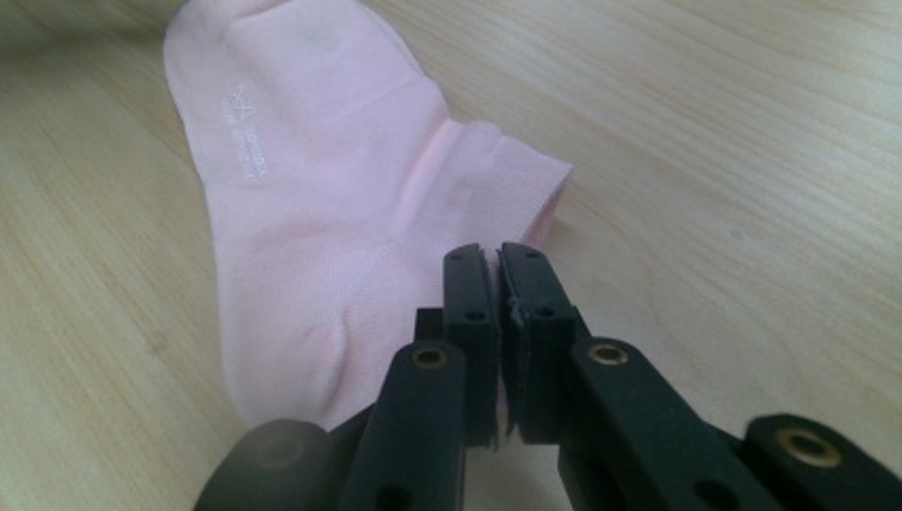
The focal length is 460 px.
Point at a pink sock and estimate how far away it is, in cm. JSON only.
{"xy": [356, 186], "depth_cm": 12.6}
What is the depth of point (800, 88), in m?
0.161
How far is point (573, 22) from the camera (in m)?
0.183
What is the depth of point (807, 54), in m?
0.170
